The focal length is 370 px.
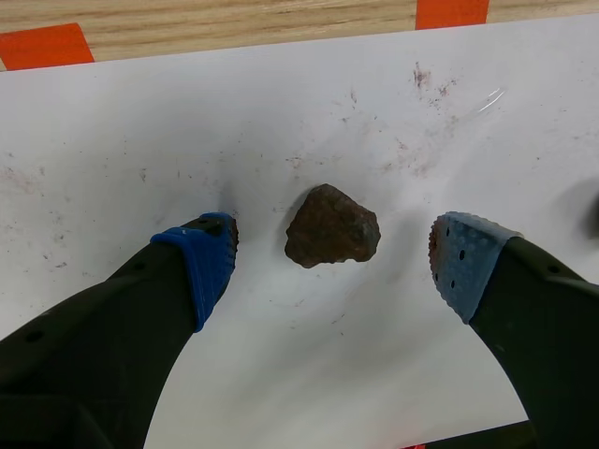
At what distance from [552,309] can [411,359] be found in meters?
0.099

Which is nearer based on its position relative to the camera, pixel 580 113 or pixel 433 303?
pixel 580 113

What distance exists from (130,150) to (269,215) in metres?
0.044

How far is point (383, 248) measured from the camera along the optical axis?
0.432 feet

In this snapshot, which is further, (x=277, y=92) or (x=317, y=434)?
(x=317, y=434)

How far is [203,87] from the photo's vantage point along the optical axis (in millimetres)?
96

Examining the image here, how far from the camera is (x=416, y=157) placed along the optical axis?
0.380ft

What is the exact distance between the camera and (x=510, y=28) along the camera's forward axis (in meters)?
0.101

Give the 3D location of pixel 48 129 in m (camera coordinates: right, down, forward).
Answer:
(-0.066, -0.026, 0.094)

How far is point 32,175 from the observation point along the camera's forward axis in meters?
0.099

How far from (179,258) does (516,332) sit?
0.279 ft

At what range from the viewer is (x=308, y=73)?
0.322 feet

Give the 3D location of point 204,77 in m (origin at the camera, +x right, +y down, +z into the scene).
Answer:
(-0.025, -0.040, 0.094)

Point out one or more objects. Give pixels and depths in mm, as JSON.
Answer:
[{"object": "brown rock", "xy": [332, 227], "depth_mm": 107}, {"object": "white paper", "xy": [281, 112], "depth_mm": 102}]

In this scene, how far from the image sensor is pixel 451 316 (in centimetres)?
15.6

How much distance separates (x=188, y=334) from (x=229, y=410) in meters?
0.081

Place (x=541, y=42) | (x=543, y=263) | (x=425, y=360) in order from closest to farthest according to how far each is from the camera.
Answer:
(x=543, y=263) → (x=541, y=42) → (x=425, y=360)

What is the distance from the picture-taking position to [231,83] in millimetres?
96
